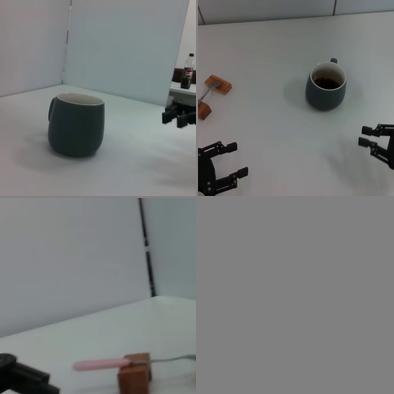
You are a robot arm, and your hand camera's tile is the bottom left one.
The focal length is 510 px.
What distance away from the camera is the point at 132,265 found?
3.269 feet

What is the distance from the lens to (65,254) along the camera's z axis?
0.940 m

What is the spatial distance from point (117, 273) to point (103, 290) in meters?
0.042

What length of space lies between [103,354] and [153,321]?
16.3 centimetres

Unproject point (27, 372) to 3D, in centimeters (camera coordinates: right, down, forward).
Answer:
(-5.9, 6.4, 43.9)

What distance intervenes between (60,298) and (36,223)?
143 mm

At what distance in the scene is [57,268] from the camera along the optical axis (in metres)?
0.938

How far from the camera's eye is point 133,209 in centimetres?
98.2

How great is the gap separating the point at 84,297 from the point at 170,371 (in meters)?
0.401

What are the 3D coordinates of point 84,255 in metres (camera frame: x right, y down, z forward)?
(-0.024, -0.075, 0.955)

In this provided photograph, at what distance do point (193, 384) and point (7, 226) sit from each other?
48.5cm

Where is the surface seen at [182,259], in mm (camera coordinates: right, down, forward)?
(155, -66, 934)

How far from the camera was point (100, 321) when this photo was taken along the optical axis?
35.28 inches

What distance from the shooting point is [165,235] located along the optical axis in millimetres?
957

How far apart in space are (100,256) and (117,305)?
0.103m

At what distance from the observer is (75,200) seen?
3.066 ft

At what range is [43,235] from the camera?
0.920 metres

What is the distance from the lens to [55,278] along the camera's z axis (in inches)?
36.98
